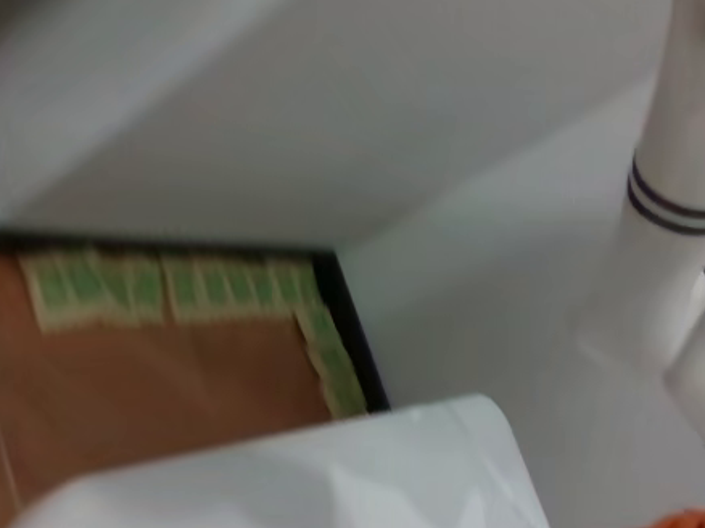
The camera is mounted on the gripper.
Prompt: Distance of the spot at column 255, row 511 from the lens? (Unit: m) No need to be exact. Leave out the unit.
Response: 0.5

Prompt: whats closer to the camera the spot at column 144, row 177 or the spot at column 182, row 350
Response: spot at column 144, row 177

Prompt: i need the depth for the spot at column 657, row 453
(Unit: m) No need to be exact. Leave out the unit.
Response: 1.6

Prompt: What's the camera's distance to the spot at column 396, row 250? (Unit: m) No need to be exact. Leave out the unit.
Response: 1.9

